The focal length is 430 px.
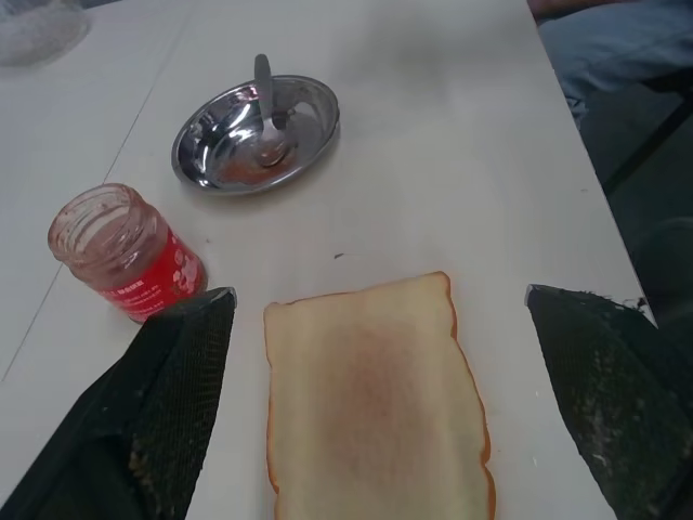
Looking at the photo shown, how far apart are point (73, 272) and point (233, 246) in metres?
0.099

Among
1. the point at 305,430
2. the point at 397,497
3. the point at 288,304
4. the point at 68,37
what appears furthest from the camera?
the point at 68,37

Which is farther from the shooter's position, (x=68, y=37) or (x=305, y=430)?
(x=68, y=37)

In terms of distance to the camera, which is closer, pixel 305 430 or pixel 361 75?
pixel 305 430

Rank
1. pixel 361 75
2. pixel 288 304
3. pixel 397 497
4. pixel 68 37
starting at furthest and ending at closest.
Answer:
pixel 68 37, pixel 361 75, pixel 288 304, pixel 397 497

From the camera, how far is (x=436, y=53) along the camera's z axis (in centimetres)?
37.6

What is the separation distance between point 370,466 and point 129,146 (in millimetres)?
370

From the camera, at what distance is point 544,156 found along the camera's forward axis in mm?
278

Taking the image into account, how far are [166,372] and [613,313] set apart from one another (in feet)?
0.246

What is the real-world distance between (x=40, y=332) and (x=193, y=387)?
28.9 centimetres

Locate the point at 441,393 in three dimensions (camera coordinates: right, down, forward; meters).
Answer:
(0.043, 0.060, 0.196)

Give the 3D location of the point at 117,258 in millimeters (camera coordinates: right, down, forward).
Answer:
(-120, -2, 223)

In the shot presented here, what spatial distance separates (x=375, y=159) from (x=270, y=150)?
0.090 metres

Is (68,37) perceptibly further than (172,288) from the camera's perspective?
Yes

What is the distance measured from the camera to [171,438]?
2.58 inches

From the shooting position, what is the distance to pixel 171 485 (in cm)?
6.6

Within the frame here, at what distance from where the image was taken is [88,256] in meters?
0.219

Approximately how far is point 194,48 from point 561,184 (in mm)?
445

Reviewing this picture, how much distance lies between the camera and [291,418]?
20.5 centimetres

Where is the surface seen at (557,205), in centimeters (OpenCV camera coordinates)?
(12.6, -3.4, 25.3)

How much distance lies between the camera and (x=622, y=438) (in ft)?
0.222

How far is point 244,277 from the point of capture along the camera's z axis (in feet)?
0.913

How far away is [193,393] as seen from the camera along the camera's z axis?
74 mm
